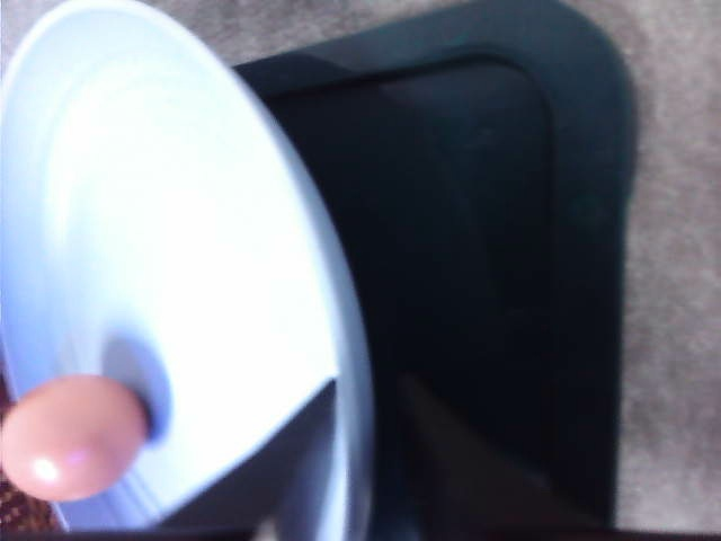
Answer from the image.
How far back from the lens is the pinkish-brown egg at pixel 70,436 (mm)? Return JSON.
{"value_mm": 163}

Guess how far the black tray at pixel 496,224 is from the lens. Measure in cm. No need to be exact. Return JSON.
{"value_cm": 10}

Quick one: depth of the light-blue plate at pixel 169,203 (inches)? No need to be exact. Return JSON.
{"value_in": 6}

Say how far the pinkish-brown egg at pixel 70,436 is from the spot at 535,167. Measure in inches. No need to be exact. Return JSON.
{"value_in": 6}

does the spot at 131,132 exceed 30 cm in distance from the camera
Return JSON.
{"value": false}

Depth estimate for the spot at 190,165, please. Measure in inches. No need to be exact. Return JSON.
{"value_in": 6}

